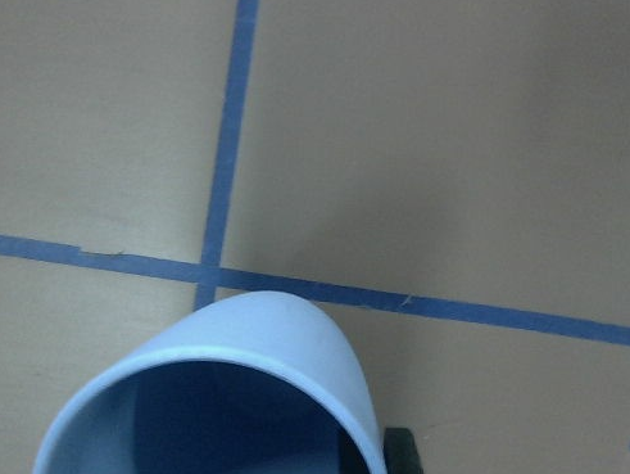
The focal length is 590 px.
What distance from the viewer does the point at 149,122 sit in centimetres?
28.6

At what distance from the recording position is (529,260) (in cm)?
29.6

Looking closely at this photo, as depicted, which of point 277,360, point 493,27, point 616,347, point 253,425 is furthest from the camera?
point 616,347

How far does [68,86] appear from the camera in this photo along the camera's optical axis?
28.4 centimetres

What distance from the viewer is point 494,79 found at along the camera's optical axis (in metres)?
0.28

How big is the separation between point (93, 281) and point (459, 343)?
18.8 cm

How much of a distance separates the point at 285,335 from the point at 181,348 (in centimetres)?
3.8

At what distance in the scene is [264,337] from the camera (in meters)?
0.15

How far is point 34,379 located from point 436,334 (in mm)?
208

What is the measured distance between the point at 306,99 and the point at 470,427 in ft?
0.62

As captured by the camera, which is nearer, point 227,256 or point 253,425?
point 253,425

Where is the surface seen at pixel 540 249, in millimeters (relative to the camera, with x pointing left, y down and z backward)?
(-113, 6, -295)

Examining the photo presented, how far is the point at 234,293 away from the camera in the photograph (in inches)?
11.78

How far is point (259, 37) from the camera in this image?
28.0cm

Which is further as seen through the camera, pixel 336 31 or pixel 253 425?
pixel 336 31

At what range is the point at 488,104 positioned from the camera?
0.28 m

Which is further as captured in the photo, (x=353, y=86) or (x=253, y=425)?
(x=353, y=86)

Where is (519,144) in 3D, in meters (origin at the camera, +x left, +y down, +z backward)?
(-0.098, -0.045, -0.287)

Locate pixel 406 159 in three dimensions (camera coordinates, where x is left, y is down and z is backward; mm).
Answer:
(-44, -37, -288)

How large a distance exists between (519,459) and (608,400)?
56 millimetres

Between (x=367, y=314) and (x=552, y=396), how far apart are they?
0.11m

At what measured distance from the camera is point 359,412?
0.471 ft

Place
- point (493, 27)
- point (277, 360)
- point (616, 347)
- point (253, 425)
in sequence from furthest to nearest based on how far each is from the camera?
point (616, 347), point (493, 27), point (253, 425), point (277, 360)
